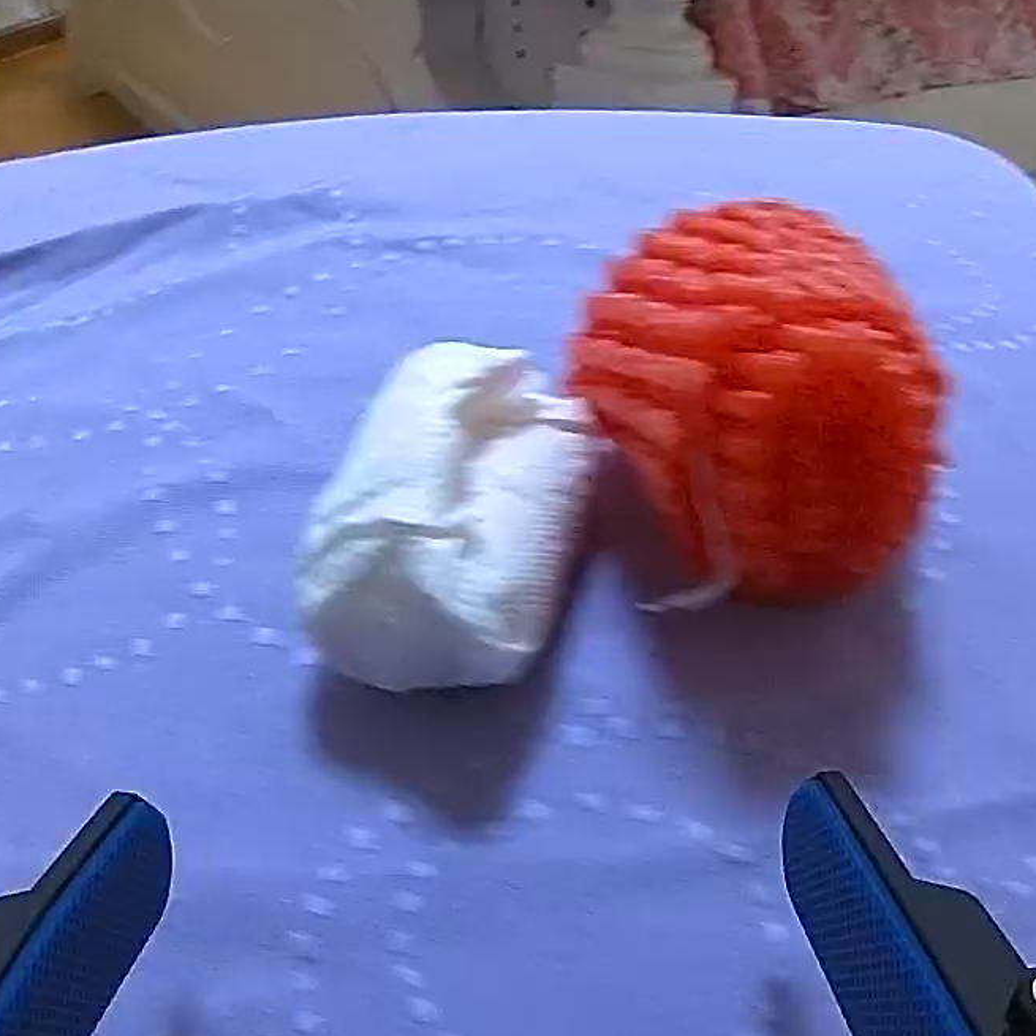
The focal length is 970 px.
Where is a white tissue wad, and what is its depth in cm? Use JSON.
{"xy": [443, 516], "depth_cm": 13.8}
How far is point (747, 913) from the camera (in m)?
0.129
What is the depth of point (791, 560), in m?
0.139
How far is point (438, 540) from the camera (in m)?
0.135
